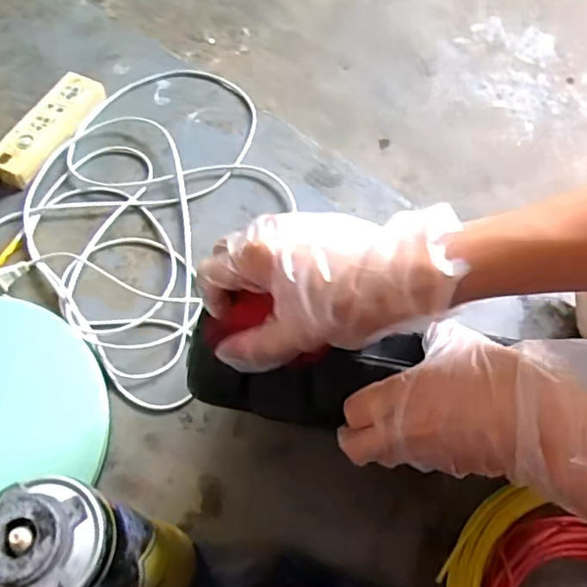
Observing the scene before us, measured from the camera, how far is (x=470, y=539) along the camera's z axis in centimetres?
53.6

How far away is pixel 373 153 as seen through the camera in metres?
0.843

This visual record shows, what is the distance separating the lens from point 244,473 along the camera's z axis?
60.7 centimetres

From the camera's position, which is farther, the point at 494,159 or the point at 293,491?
the point at 494,159

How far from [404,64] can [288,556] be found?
2.520ft

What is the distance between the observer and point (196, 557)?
0.535 m

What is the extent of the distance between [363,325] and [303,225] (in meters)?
0.070

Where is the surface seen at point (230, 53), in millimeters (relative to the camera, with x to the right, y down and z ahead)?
(-105, -396, 942)

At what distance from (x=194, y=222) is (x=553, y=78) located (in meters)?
0.637

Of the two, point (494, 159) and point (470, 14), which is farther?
point (470, 14)

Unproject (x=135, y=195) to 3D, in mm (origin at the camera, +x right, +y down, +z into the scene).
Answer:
(-207, -128, 744)

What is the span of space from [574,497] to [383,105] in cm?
71.6

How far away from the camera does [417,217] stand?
0.325 m

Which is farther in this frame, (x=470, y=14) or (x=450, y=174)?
(x=470, y=14)

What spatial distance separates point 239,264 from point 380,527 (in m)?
0.384

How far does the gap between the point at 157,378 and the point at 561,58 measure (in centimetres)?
81.9

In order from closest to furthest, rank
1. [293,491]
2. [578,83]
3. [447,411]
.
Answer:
1. [447,411]
2. [293,491]
3. [578,83]

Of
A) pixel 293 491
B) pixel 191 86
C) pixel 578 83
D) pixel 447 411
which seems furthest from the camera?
pixel 578 83

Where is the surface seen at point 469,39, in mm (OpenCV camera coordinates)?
(299, -432, 975)

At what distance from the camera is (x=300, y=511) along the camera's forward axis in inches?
23.29

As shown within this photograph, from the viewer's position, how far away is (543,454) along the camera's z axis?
0.299 m

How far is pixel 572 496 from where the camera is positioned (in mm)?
292

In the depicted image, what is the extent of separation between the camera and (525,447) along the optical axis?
0.306 metres
